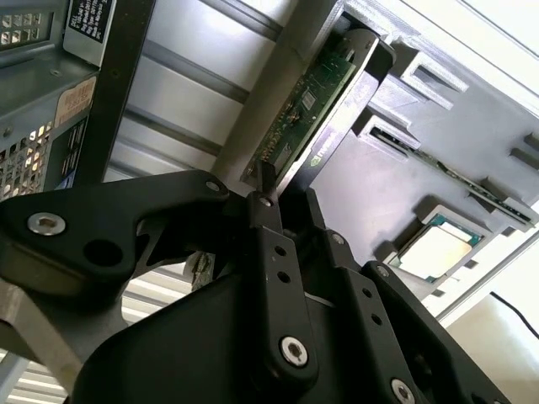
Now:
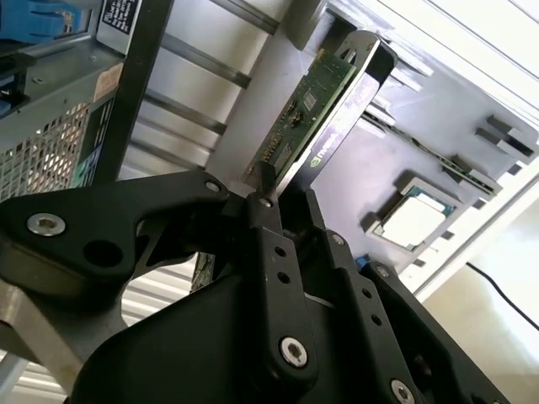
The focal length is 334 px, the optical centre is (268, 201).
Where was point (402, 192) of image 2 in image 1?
[424, 221]
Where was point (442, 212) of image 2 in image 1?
[468, 242]
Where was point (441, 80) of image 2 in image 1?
[475, 95]
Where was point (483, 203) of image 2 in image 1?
[513, 230]
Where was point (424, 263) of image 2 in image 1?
[443, 292]
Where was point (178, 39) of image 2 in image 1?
[164, 47]
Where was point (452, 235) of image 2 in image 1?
[476, 263]
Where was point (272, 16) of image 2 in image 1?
[275, 19]
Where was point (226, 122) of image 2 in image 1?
[222, 142]
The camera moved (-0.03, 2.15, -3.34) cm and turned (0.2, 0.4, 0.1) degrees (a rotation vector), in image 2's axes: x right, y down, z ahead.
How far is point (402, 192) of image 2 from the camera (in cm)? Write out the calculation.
In image 1: (424, 221)
Lens distortion: small
Corrected for the turn = (424, 221) rotated by (-0.2, -0.4, -0.1) degrees = (421, 222)
Disparity in y = 222 - 192 = 30 px
Pixels from centre = 222 - 201 = 21 px
Depth = (focal length * move down - pixels from centre * move ahead) / disparity = (334 * 2.15 - 21 * (-3.34)) / 30 = (718.1 - (-70.14)) / 30 = 788.24 / 30 = 26.3 cm
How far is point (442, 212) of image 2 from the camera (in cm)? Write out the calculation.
In image 1: (468, 242)
Lens distortion: small
Corrected for the turn = (468, 242) rotated by (-0.2, -0.4, -0.1) degrees = (465, 243)
Disparity in y = 243 - 212 = 31 px
Pixels from centre = 243 - 201 = 42 px
Depth = (focal length * move down - pixels from centre * move ahead) / disparity = (334 * 2.15 - 42 * (-3.34)) / 31 = (718.1 - (-140.28)) / 31 = 858.38 / 31 = 27.7 cm
